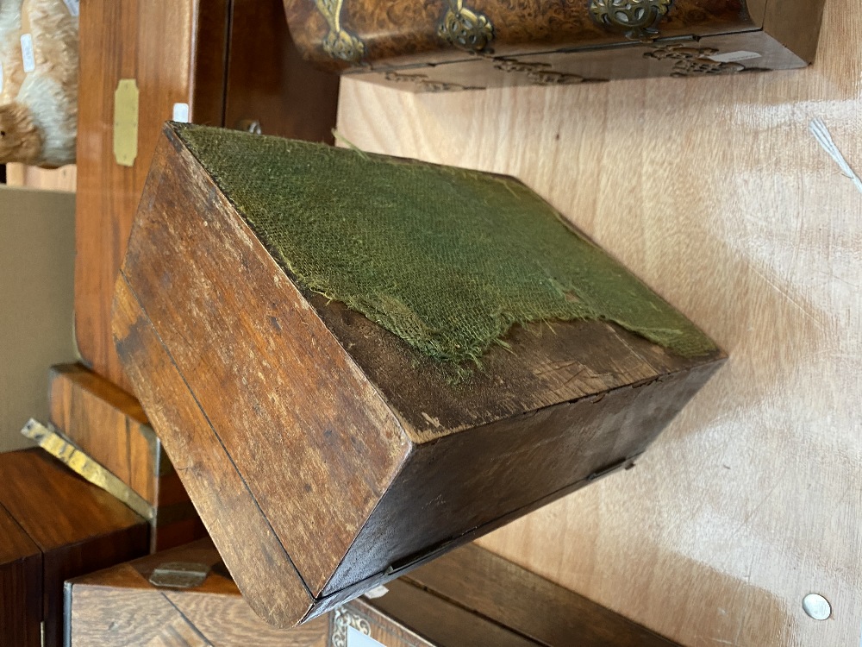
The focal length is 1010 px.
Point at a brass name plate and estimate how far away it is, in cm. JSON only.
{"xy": [126, 122], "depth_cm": 65.9}
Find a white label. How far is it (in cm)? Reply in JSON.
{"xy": [734, 56], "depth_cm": 52.3}
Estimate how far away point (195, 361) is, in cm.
43.6
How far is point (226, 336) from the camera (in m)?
0.420
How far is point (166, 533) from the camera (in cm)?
65.1
